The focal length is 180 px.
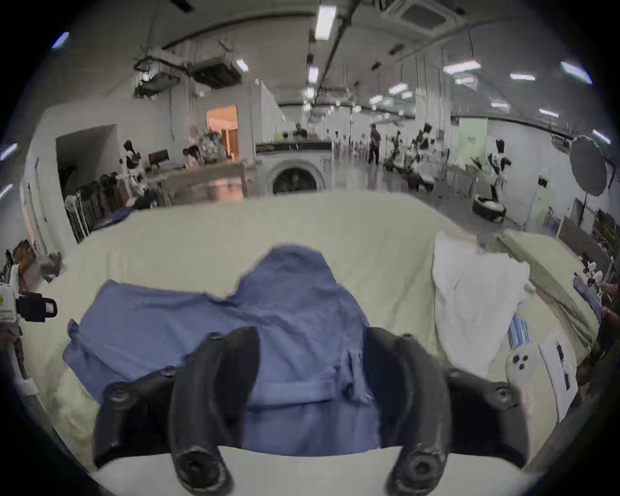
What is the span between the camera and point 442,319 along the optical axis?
0.234 meters

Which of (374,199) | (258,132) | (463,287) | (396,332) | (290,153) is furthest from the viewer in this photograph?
(258,132)

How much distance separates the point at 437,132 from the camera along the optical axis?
4.305 meters

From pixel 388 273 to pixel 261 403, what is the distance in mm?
325

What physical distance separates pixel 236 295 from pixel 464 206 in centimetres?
430.0

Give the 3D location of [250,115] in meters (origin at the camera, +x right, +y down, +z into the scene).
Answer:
(-1.928, -4.297, 4.742)

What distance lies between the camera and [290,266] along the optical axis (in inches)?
13.94

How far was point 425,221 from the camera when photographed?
59.6 cm

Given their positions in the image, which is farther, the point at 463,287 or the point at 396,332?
the point at 463,287

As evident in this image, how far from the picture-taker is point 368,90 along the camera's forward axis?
5134 mm

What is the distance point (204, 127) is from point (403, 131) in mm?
6875

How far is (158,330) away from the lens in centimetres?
23.5

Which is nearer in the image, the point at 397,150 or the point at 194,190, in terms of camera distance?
the point at 194,190

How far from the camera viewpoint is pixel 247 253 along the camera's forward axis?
1.425 feet

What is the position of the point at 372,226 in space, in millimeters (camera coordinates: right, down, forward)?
(193, -67, 547)

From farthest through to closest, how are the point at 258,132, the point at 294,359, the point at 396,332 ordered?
the point at 258,132, the point at 396,332, the point at 294,359

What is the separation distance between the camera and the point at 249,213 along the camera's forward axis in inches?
26.09

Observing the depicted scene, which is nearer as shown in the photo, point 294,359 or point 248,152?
point 294,359

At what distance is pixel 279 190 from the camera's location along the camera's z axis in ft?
4.599

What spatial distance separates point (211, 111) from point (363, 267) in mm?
7129

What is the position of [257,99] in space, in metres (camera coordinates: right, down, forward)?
(-1.678, -4.783, 4.496)

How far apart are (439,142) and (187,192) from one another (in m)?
7.734

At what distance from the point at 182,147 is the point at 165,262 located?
6.199m
